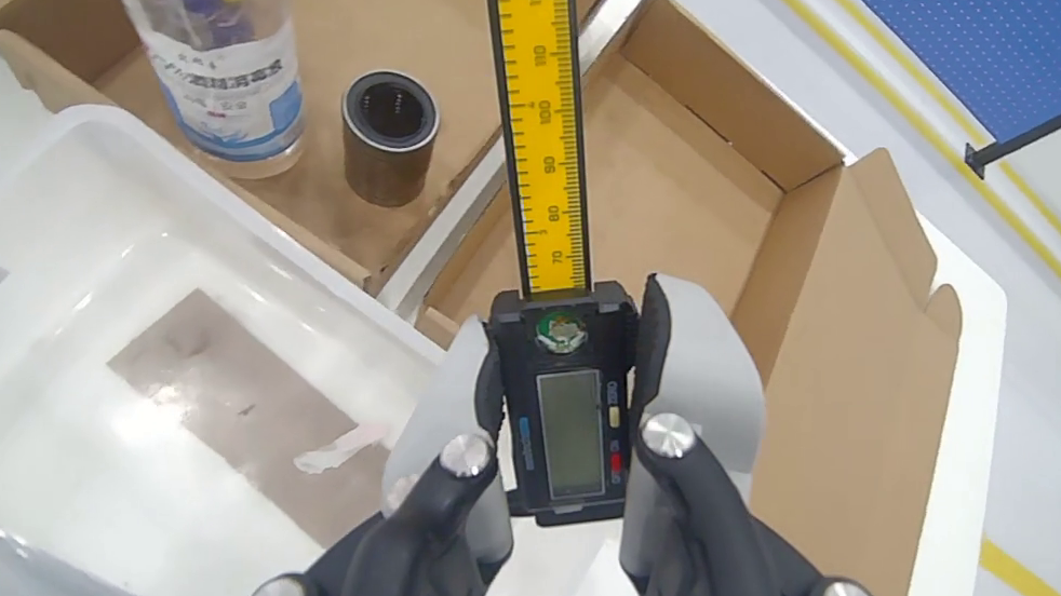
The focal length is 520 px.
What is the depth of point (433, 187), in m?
0.347
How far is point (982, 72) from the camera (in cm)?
189.3
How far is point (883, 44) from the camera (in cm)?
203.8
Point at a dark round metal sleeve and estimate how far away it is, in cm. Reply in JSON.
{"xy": [391, 117], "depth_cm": 29.7}
